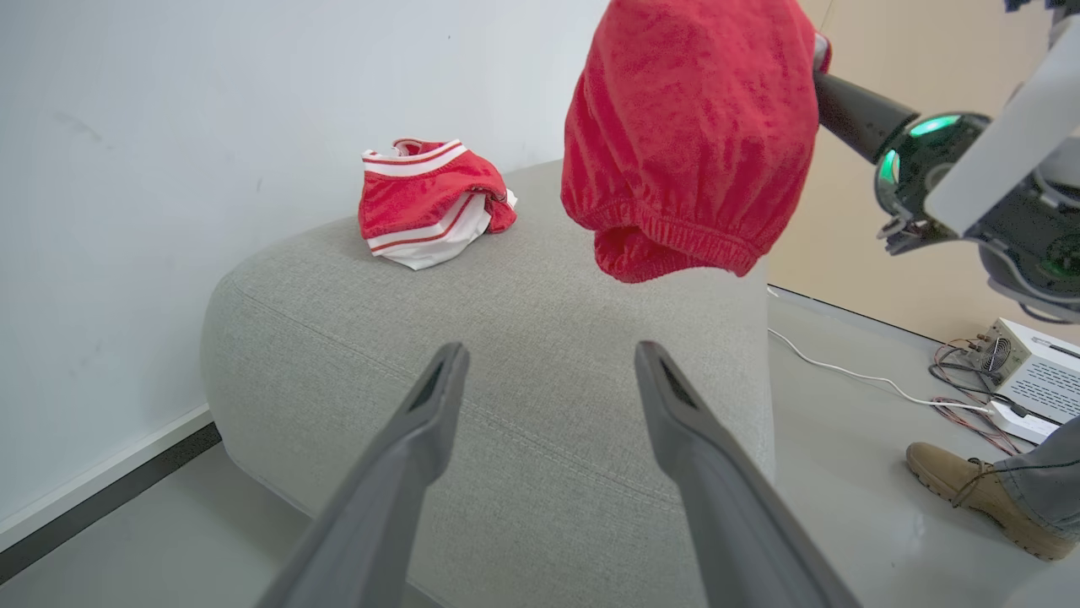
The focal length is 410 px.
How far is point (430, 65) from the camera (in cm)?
70.8
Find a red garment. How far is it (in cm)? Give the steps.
Position in the image: (418, 182)
Edges: (361, 199), (501, 178)
Size in the image = √((501 - 361)² + (199 - 178)²) = 142 px
True size ≈ 13.8 cm
Distance from the camera = focal length × true size / size in the image = 410 × 13.8 / 142 = 39.8 cm
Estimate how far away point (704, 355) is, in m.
0.37
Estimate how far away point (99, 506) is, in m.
0.47
